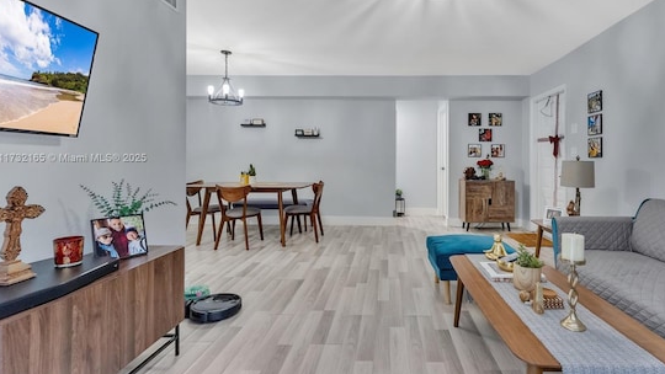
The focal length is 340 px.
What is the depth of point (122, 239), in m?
1.83
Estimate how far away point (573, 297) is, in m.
1.51
